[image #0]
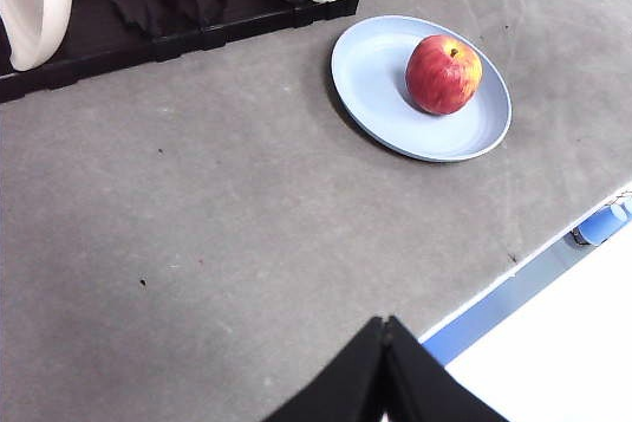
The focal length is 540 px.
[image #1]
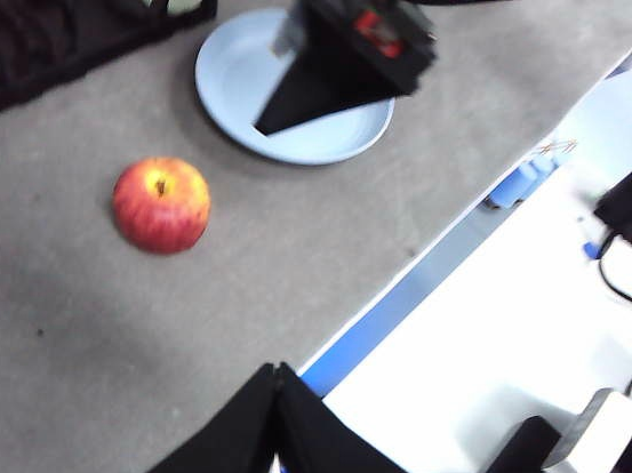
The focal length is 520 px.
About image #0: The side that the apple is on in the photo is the right.
